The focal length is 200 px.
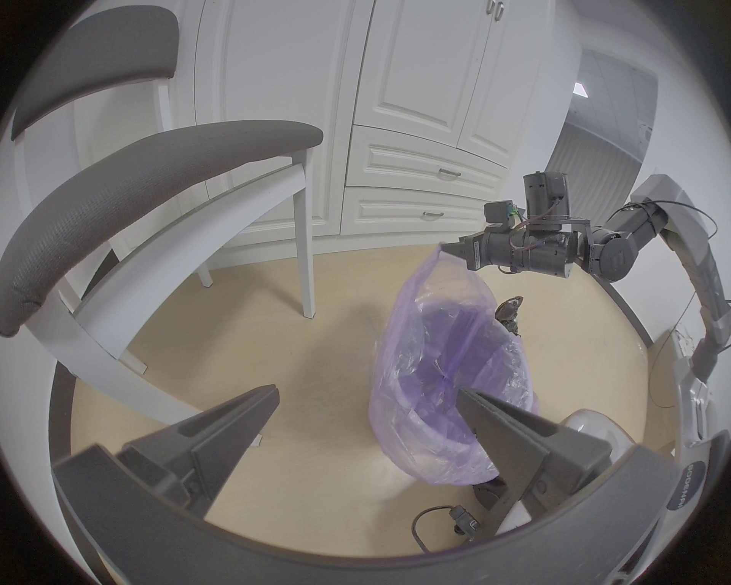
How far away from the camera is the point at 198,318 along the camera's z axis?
45.9cm

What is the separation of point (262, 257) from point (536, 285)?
1313 millimetres

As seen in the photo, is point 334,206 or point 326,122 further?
point 334,206

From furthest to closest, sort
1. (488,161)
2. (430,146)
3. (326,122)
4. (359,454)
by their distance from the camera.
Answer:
(488,161)
(430,146)
(326,122)
(359,454)

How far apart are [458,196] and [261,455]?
105.4 cm

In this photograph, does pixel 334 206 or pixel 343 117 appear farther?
pixel 334 206

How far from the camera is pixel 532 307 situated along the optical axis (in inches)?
28.30

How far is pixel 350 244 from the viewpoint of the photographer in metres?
0.758

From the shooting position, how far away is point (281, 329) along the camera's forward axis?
49.5cm

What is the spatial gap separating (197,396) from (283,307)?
1.063 feet

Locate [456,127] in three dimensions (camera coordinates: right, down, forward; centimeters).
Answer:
(31.0, -56.6, 51.4)

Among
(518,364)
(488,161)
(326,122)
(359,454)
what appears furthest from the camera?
(488,161)

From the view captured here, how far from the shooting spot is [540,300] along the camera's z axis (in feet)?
2.519

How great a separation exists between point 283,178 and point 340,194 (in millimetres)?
397

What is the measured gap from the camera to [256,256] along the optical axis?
2.086 feet

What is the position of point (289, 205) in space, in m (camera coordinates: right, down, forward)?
(-0.232, -0.267, 0.549)

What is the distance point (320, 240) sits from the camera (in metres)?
0.693

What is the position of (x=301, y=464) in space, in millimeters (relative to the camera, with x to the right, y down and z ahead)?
(-121, 324, 288)

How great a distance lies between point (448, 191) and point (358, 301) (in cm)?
57.2

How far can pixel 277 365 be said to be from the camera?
0.426m

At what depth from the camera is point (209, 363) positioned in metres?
0.387

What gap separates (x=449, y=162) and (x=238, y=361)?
2.991 feet

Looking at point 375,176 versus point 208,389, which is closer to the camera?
point 208,389
